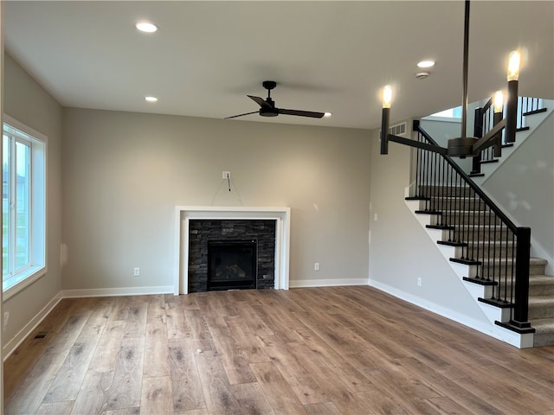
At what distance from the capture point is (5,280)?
3.80 metres

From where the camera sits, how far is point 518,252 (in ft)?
13.1

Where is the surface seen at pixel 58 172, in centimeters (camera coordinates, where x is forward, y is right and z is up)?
(525, -295, 47)

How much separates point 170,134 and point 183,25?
10.5 ft

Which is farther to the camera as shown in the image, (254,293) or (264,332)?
(254,293)

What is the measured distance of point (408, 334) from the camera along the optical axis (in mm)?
4258

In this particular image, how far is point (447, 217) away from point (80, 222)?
17.0 ft

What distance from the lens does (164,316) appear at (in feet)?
15.5

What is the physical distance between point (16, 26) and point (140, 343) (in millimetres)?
2900

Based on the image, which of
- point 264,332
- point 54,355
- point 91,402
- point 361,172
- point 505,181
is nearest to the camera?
point 91,402

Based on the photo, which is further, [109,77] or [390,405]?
[109,77]

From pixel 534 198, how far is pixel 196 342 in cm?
465

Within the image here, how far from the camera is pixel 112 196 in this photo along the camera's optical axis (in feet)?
18.5

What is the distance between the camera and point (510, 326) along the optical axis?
13.1 ft

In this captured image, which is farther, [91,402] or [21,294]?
[21,294]

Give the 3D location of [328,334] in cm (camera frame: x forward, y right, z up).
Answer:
(421, 56, -137)

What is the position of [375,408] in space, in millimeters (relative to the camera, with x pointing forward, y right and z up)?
(2703, 683, -1399)

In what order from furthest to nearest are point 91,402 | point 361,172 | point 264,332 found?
1. point 361,172
2. point 264,332
3. point 91,402

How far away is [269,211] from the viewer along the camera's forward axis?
6184 mm

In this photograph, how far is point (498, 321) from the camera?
4.14m

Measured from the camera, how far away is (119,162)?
567 centimetres

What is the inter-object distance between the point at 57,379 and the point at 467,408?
3.08 m

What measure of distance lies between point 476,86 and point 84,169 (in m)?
5.08
